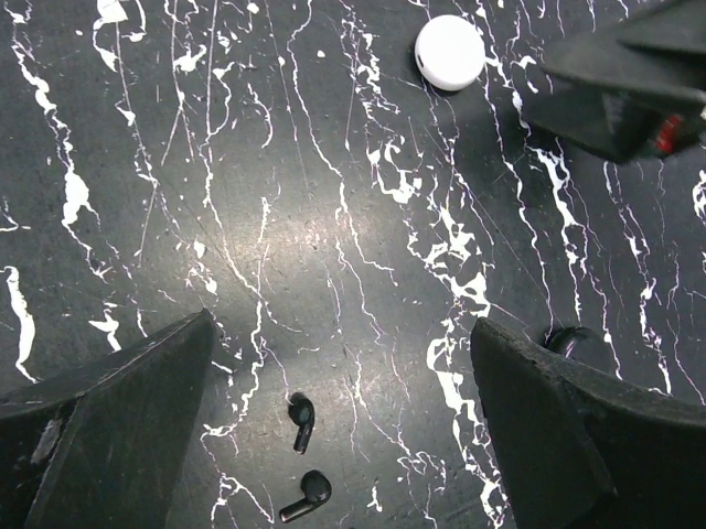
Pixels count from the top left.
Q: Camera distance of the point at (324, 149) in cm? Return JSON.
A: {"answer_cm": 27.2}
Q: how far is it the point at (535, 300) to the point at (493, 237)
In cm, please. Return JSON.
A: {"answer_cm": 5.6}
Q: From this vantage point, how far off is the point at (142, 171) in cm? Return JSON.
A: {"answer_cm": 23.8}
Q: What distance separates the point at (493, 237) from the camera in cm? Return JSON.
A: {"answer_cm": 30.5}
